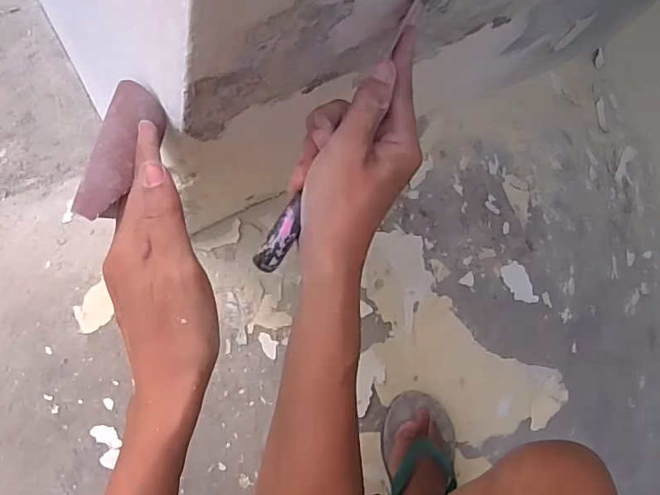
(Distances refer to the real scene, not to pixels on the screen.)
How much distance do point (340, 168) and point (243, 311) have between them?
374 millimetres

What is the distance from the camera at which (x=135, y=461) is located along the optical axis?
22.2 cm

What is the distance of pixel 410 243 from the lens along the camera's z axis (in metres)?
0.680

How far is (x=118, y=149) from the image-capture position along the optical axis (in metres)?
0.273

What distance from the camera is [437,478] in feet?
1.942

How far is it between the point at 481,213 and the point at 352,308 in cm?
46.7

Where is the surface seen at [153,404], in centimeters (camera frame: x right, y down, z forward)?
(-8.2, 7.5, 22.5)

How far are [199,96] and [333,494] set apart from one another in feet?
0.867

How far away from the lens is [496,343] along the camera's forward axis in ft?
2.250

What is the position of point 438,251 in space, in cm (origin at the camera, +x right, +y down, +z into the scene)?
(14.9, 0.3, 69.0)

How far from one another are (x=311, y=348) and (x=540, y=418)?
531 millimetres

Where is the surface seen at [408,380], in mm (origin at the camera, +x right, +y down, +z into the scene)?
(107, 166, 646)

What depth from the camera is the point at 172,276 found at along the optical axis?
0.224m

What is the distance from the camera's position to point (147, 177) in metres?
0.235

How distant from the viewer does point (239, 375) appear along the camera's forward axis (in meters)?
0.597

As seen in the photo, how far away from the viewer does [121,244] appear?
0.243m
